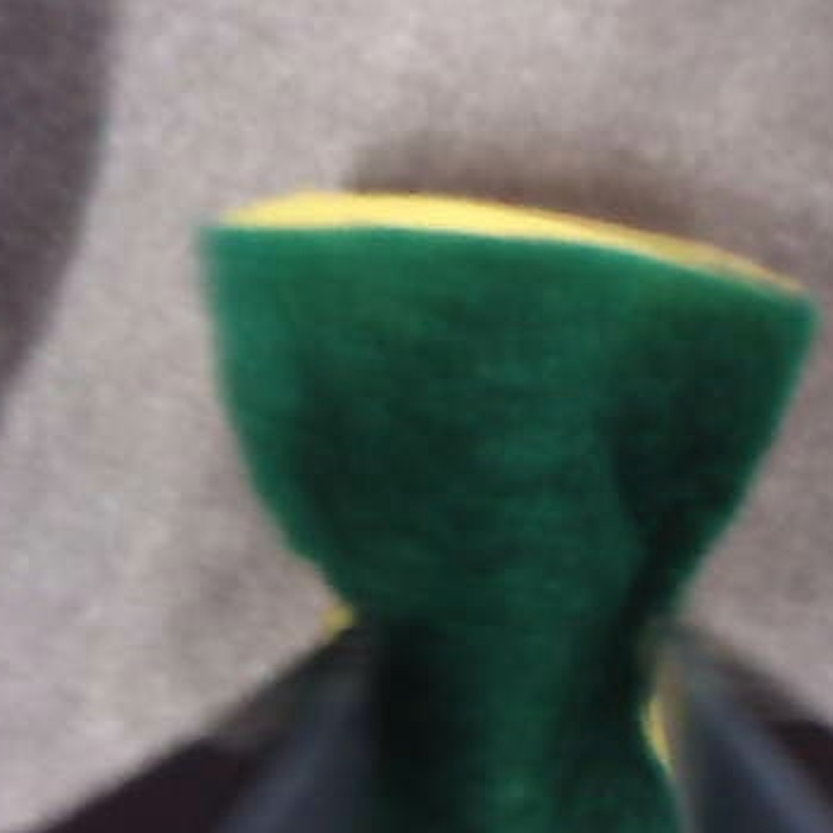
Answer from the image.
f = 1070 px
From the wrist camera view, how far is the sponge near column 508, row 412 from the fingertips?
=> 0.029 m
